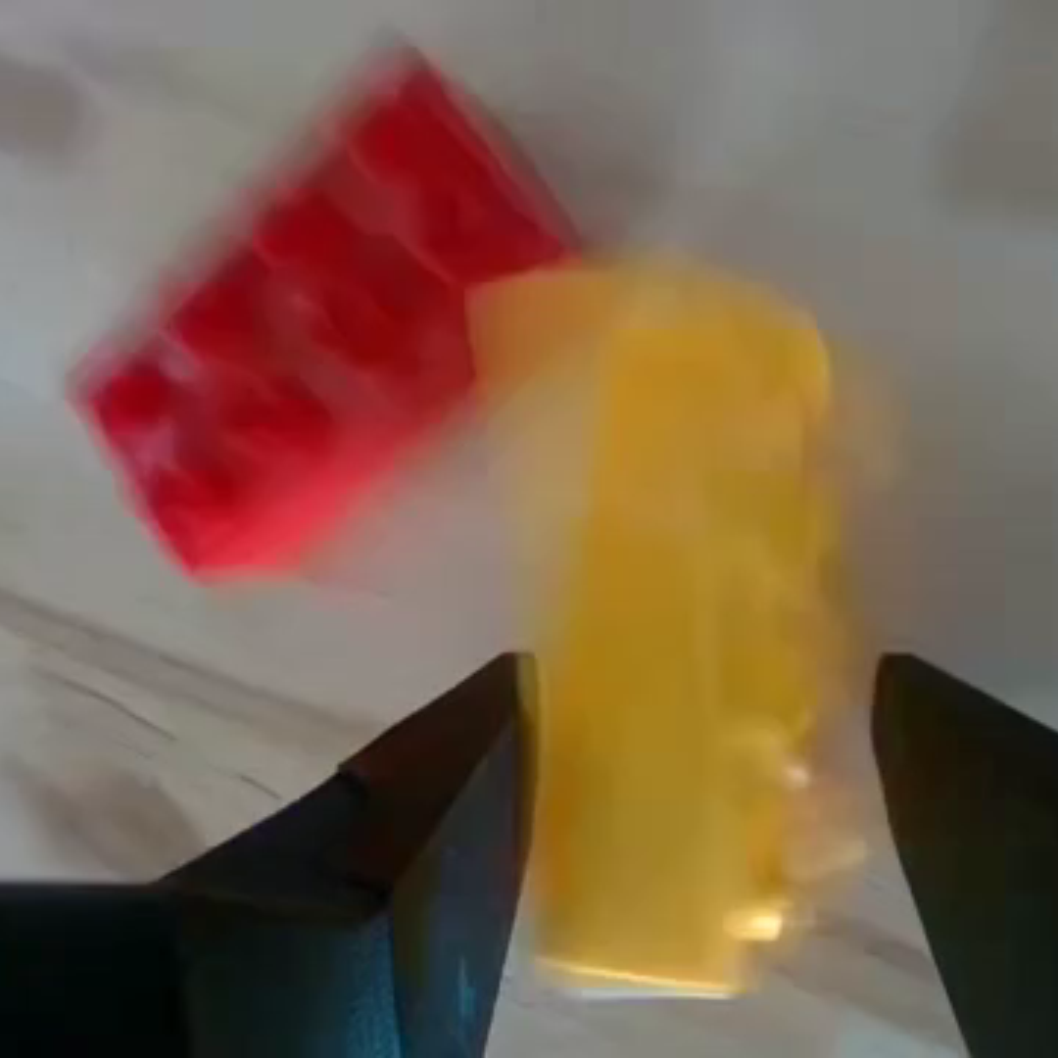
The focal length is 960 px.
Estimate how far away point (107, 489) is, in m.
0.150
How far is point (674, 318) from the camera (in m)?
0.107
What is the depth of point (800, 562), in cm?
10.7
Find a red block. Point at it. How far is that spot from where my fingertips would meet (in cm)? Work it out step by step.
Where the fingertips would meet: pixel (725, 704), depth ≈ 11.0 cm
Red block: pixel (280, 383), depth ≈ 11.3 cm
Forward = object depth − fingertip depth = 11.3 − 11.0 = 0.3 cm
Right of the fingertips ≈ -5.3 cm
Down from the fingertips ≈ -3.7 cm
Total distance = √(forward² + right² + down²) = √(0.3² + (-5.3)² + (-3.7)²) = 6.5 cm
